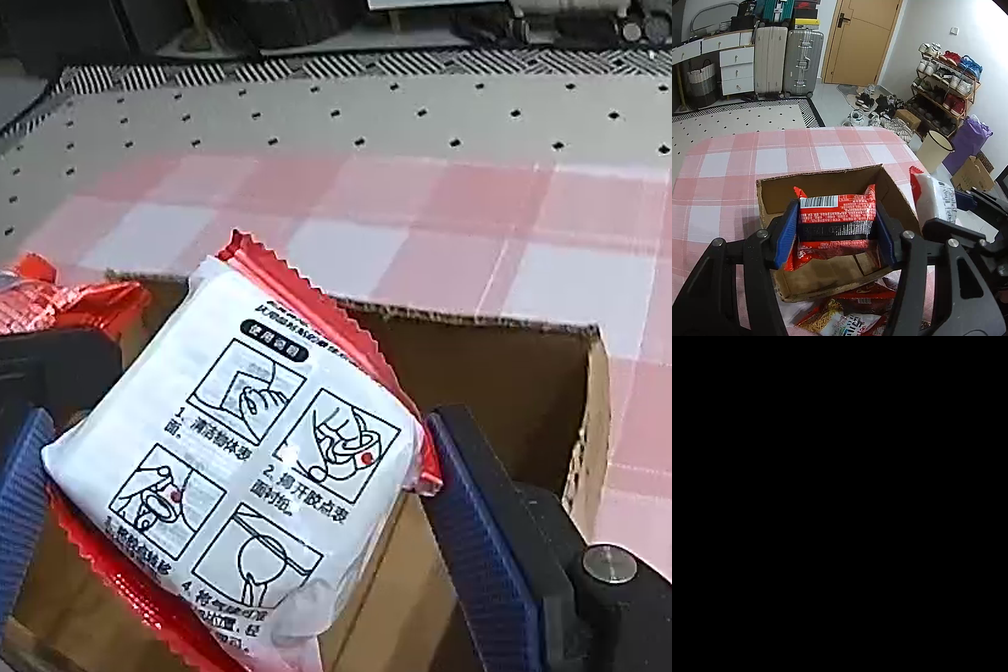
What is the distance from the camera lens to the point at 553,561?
0.09 meters

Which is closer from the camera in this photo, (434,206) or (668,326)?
(668,326)

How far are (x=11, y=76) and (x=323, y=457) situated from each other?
8.769ft

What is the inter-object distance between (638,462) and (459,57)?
1.57 metres

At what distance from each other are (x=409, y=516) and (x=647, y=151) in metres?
1.18

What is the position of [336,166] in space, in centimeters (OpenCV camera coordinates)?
(0.2, -12.8, 56.1)

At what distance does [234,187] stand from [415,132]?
0.99 meters

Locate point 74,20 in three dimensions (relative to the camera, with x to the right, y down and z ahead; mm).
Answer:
(-778, -944, 2020)

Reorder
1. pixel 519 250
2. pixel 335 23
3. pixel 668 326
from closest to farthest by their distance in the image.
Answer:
1. pixel 668 326
2. pixel 519 250
3. pixel 335 23

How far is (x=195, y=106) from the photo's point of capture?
1808mm

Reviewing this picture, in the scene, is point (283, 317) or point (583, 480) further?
point (583, 480)

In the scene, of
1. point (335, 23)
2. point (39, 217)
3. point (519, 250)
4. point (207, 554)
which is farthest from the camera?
point (335, 23)

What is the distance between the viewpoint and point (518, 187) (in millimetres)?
482

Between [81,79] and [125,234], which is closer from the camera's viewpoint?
[125,234]

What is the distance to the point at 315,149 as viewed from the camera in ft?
5.03

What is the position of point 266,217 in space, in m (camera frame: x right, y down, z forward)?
(-0.050, -0.085, 0.532)

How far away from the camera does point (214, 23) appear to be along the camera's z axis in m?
2.04

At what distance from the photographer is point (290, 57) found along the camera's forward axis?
74.21 inches

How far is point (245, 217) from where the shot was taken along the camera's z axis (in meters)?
0.54

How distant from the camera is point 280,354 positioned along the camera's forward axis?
11.6 centimetres

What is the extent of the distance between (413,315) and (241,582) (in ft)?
0.54

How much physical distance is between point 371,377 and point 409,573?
0.663 feet

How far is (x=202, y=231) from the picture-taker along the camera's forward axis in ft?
1.76
